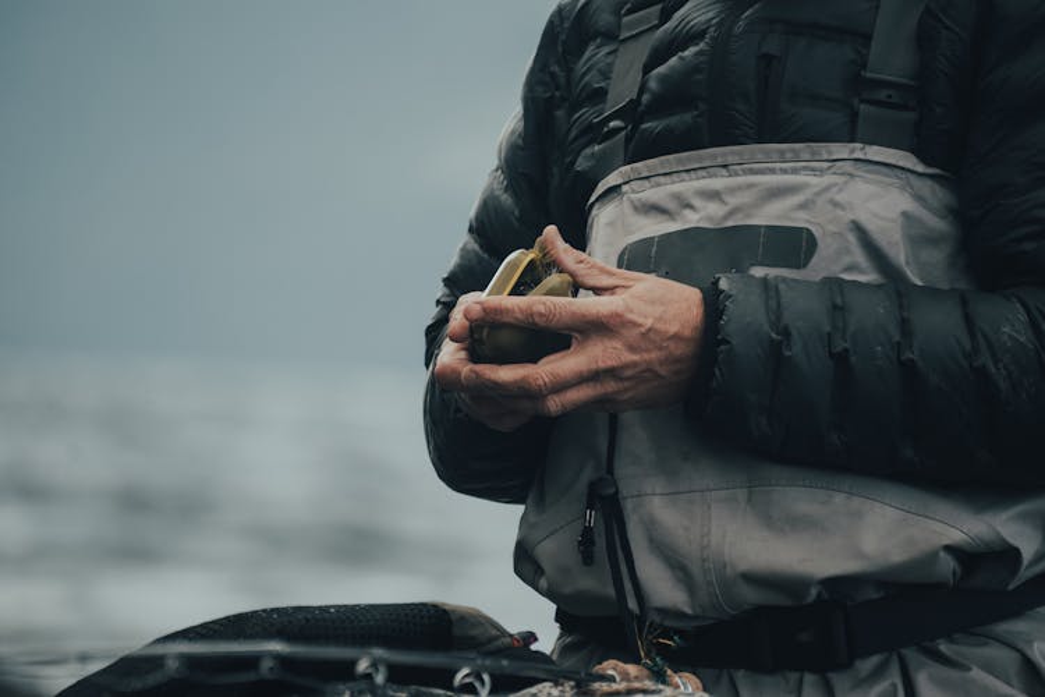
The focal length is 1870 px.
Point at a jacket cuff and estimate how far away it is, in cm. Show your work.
Location: (705, 353)
Opposite edges: (695, 417), (715, 283)
Size in the image = sqrt((715 - 695)^2 + (417 - 283)^2) = 135 px
True size ≈ 9.2 cm
Depth = focal length * true size / size in the image = 1870 * 9.2 / 135 = 127.4 cm
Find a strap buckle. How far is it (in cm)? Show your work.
Location: (801, 637)
Opposite edges: (750, 640), (849, 636)
Size in the image = sqrt((849 - 750)^2 + (640 - 636)^2) = 99 px
True size ≈ 6.8 cm
Depth = focal length * true size / size in the image = 1870 * 6.8 / 99 = 128.4 cm
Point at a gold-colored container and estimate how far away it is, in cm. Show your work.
Location: (527, 285)
Opposite edges: (503, 363), (544, 247)
Size in the image = sqrt((544 - 503)^2 + (363 - 247)^2) = 123 px
True size ≈ 8.5 cm
Depth = focal length * true size / size in the image = 1870 * 8.5 / 123 = 129.2 cm
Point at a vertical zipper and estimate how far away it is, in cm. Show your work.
Location: (769, 85)
Opposite edges: (767, 141), (772, 34)
Size in the image = sqrt((772 - 767)^2 + (141 - 34)^2) = 107 px
True size ≈ 7.8 cm
Depth = focal length * true size / size in the image = 1870 * 7.8 / 107 = 136.3 cm
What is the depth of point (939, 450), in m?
1.243
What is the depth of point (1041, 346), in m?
1.230
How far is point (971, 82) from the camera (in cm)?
131.3
